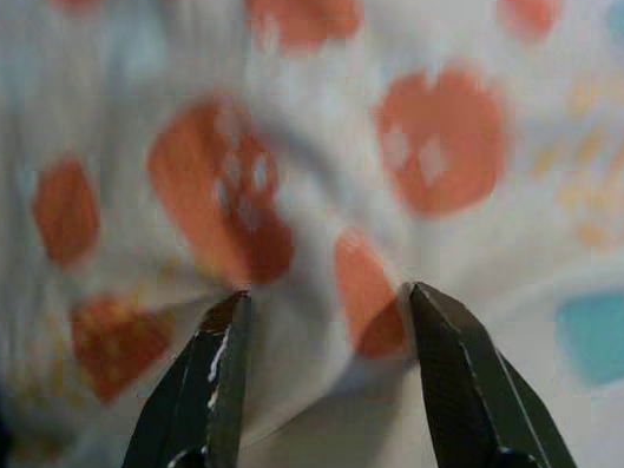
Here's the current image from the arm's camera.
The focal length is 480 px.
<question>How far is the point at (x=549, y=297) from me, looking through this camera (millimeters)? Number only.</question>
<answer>117</answer>
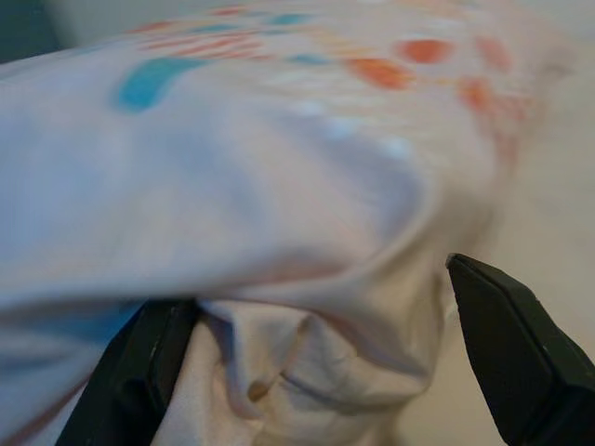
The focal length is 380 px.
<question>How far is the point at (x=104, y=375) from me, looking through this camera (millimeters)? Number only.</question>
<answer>67</answer>
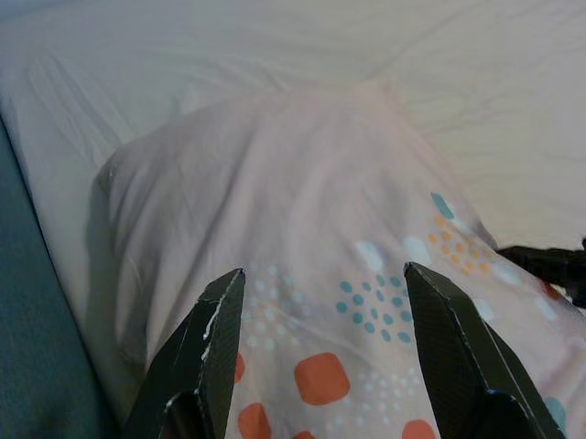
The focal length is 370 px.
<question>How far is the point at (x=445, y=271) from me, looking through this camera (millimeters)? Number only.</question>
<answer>262</answer>
